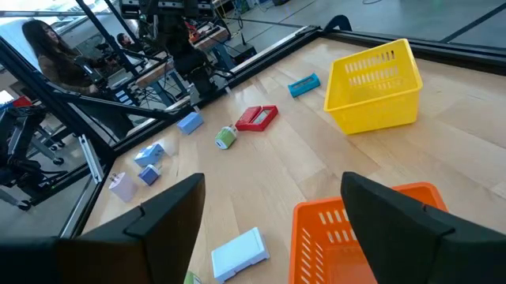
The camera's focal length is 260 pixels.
**Question:** If you crop this photo from the bottom edge upward, is the digital display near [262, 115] the last of the two to be cut away, compared with the pale blue block near [243, 252]?
**Answer:** Yes.

**Question:** With focus locked on the pale blue block near [243, 252], does the digital display sit behind the focus or in front of the focus?
**Answer:** Behind the focus.

**Question:** With one ping from a sonar on the camera, would it pick up the echo off the pale blue block near [243, 252] after the one off the digital display?
**Answer:** No.

